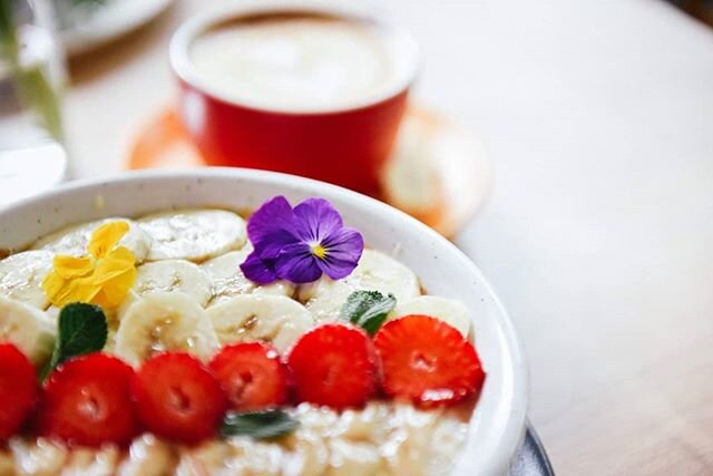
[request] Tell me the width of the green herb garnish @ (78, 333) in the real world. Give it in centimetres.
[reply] 1.4 centimetres
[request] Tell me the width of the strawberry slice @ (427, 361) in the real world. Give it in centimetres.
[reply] 3.3 centimetres
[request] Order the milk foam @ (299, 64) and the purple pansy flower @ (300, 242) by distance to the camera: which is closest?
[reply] the purple pansy flower
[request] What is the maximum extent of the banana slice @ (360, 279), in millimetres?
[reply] 35 millimetres
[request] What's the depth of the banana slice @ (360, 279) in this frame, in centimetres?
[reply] 42.0 centimetres
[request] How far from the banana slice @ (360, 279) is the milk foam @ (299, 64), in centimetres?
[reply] 13.5 centimetres
